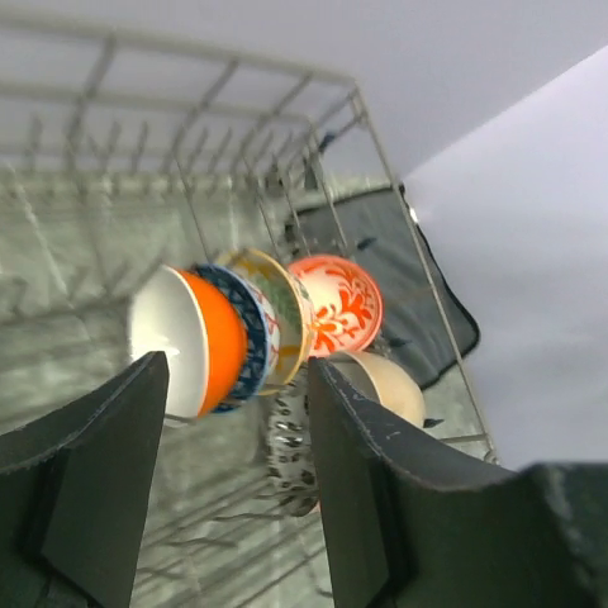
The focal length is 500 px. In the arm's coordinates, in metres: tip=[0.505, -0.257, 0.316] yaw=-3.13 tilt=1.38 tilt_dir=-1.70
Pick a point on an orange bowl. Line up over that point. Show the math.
Orange bowl: at (226, 329)
Where the gripper would land: (26, 471)
Error right in the picture: about 0.082 m
Error up in the picture: about 0.085 m
Picture right, in the arm's axes = (cos(yaw), sin(yaw)) = (cos(-3.13), sin(-3.13)) = (-1.000, -0.012)
Picture up, in the arm's axes = (-sin(yaw), cos(yaw)) = (0.012, -1.000)
Move = error right * picture right + error up * picture up = 0.082 * (-1.000, -0.012) + 0.085 * (0.012, -1.000) = (-0.081, -0.086) m
Goal = tip + move = (0.505, -0.257) + (-0.081, -0.086) = (0.424, -0.343) m
Length of the move = sqrt((-0.081)^2 + (-0.086)^2) = 0.118 m
Lined up to begin with (within 0.02 m)? 0.118 >= 0.02, so no
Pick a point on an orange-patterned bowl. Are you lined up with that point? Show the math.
Orange-patterned bowl: at (347, 298)
Where the gripper would land: (26, 471)
Error right in the picture: about 0.236 m
Error up in the picture: about 0.169 m
Picture right, in the arm's axes = (cos(yaw), sin(yaw)) = (cos(-3.13), sin(-3.13)) = (-1.000, -0.012)
Picture up, in the arm's axes = (-sin(yaw), cos(yaw)) = (0.012, -1.000)
Move = error right * picture right + error up * picture up = 0.236 * (-1.000, -0.012) + 0.169 * (0.012, -1.000) = (-0.234, -0.172) m
Goal = tip + move = (0.505, -0.257) + (-0.234, -0.172) = (0.271, -0.429) m
Length of the move = sqrt((-0.234)^2 + (-0.172)^2) = 0.290 m
Lined up (within 0.02 m)? 0.290 >= 0.02, so no
